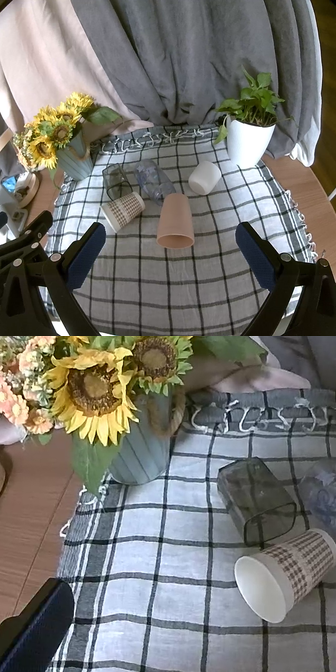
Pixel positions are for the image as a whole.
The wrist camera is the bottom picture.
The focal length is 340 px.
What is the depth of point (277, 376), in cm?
56.0
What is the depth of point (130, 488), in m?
0.473
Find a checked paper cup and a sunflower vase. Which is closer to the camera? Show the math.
Checked paper cup: at (285, 570), depth ≈ 29.3 cm
Sunflower vase: at (139, 452), depth ≈ 43.0 cm
Depths: 29.3 < 43.0
Closer to the camera: checked paper cup
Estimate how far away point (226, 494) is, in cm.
40.5
